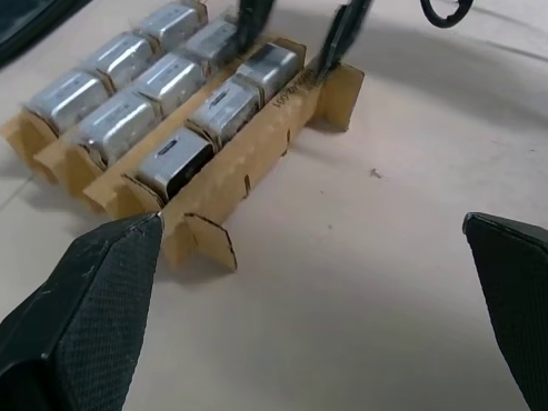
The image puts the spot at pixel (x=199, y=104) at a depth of 26.4 centimeters.
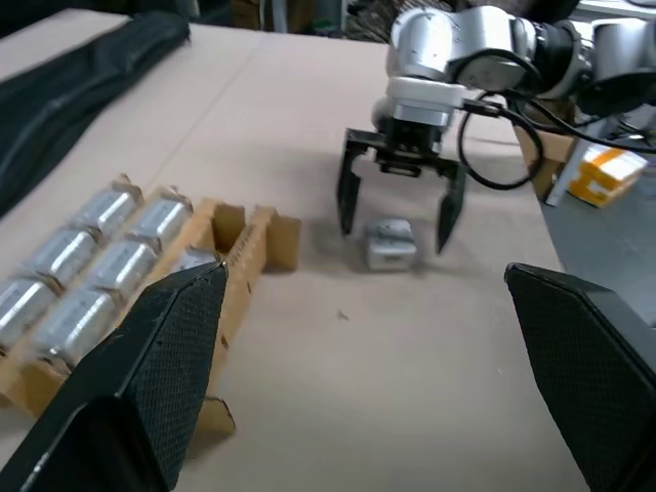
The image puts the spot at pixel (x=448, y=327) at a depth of 28.8 centimeters.
